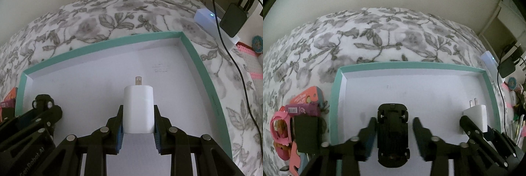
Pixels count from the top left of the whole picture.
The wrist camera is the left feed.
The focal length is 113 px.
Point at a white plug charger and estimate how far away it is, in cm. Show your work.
Location: (138, 111)
Endpoints: (123, 105), (153, 105)
Span in the image = 153 - 123 = 30 px
Real span ≈ 2.6 cm
Depth = focal length × real span / span in the image = 113 × 2.6 / 30 = 9.8 cm
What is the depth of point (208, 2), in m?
0.317
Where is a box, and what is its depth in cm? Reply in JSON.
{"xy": [199, 59], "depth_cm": 13.3}
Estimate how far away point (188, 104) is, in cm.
13.4
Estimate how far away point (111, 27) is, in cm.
20.3
